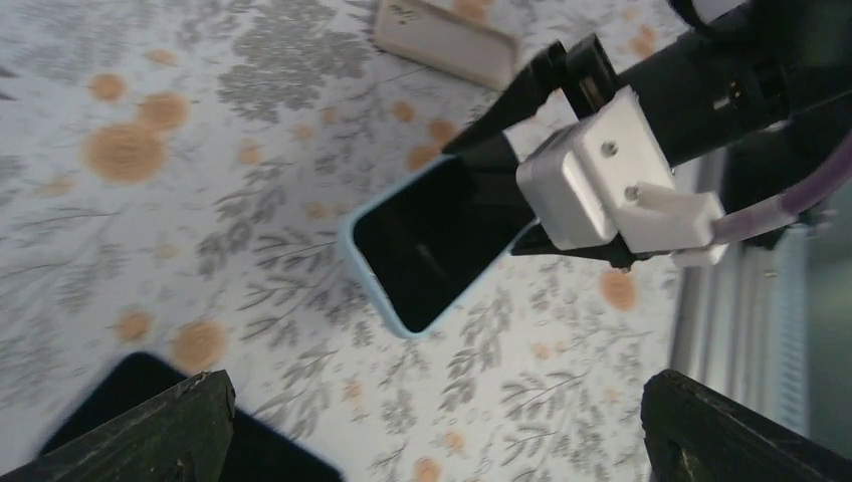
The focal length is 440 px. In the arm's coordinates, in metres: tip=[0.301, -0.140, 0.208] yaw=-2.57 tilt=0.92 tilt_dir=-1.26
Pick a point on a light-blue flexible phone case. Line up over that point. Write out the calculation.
Light-blue flexible phone case: pixel (374, 291)
Going straight down, the gripper lands at: (332, 427)
Error right in the picture ≈ 0.005 m
Error up in the picture ≈ 0.061 m
Picture right, in the arm's axes = (cos(yaw), sin(yaw)) = (cos(-2.57), sin(-2.57)) = (-0.841, -0.541)
Picture up, in the arm's axes = (-sin(yaw), cos(yaw)) = (0.541, -0.841)
Move = error right · picture right + error up · picture up = 0.005 · (-0.841, -0.541) + 0.061 · (0.541, -0.841) = (0.029, -0.054) m
New position = tip + move = (0.301, -0.140) + (0.029, -0.054) = (0.330, -0.194) m
Length of the move = √(0.029² + (-0.054)²) = 0.061 m
Lined up already (within 0.02 m)? 0.061 ≥ 0.02, so no
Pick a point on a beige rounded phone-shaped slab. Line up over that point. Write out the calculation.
Beige rounded phone-shaped slab: pixel (424, 34)
Going straight down, the gripper lands at: (332, 427)
Error right in the picture ≈ 0.056 m
Error up in the picture ≈ 0.363 m
Picture right, in the arm's axes = (cos(yaw), sin(yaw)) = (cos(-2.57), sin(-2.57)) = (-0.841, -0.541)
Picture up, in the arm's axes = (-sin(yaw), cos(yaw)) = (0.541, -0.841)
Move = error right · picture right + error up · picture up = 0.056 · (-0.841, -0.541) + 0.363 · (0.541, -0.841) = (0.149, -0.336) m
New position = tip + move = (0.301, -0.140) + (0.149, -0.336) = (0.450, -0.476) m
Length of the move = √(0.149² + (-0.336)²) = 0.368 m
Lined up already (within 0.02 m)? 0.368 ≥ 0.02, so no
